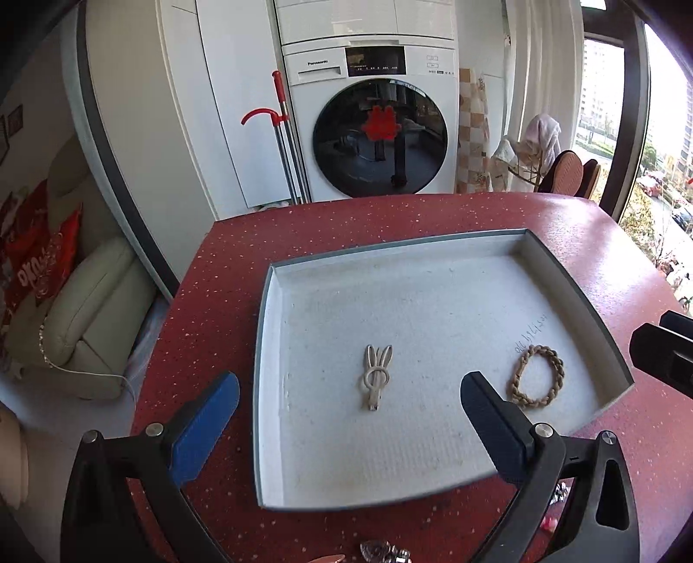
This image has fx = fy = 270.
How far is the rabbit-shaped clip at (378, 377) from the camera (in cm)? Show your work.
True span ≈ 2.1 cm
Opposite edges: (362, 376), (390, 379)
Span in the image = √((390 − 362)² + (379 − 376)²) = 28 px
Depth = focal length × true span / span in the image = 270 × 2.1 / 28 = 20.2 cm
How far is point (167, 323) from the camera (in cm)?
26.4
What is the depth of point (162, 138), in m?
0.48
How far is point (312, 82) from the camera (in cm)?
65.4
